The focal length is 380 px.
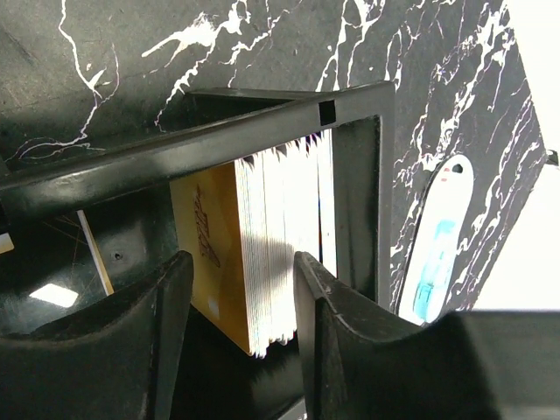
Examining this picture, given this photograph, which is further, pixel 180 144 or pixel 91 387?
pixel 180 144

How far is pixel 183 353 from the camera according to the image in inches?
6.68

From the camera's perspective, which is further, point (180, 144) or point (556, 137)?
point (556, 137)

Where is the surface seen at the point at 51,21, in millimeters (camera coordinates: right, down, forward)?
(-79, -65, 127)

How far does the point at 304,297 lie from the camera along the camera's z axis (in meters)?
0.103

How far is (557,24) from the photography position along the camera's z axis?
1.068ft

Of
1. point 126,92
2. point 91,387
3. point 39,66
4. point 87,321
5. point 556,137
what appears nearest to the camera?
point 91,387

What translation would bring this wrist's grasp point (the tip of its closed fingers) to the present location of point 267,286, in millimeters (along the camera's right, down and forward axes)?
(10, 11, 2)

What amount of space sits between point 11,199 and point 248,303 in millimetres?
95

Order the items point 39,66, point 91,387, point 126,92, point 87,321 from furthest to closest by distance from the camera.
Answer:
point 126,92 > point 39,66 > point 87,321 > point 91,387

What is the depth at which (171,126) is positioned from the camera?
0.542ft

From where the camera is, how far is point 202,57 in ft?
0.545

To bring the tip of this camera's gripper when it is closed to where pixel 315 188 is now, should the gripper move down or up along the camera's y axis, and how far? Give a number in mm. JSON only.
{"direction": "up", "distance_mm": 28}

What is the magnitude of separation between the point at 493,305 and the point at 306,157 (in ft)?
1.491

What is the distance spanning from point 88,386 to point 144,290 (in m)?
0.044

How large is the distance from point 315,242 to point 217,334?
0.066 meters

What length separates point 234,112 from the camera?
0.459ft

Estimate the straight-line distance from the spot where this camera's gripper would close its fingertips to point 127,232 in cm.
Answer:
5.4

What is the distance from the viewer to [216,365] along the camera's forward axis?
0.534ft

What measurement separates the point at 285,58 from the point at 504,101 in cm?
27.5

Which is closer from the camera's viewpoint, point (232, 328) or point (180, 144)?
point (180, 144)

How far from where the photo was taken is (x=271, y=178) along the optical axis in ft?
0.447

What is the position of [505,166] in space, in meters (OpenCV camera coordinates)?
(0.241, -0.046, 0.416)

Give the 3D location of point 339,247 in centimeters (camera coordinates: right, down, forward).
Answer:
(2.6, 1.6, 16.9)

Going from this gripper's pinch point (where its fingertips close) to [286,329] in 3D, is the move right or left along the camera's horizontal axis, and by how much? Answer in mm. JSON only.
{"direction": "right", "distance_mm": 18}

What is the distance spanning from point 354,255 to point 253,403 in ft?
0.242

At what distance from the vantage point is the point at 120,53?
0.472ft
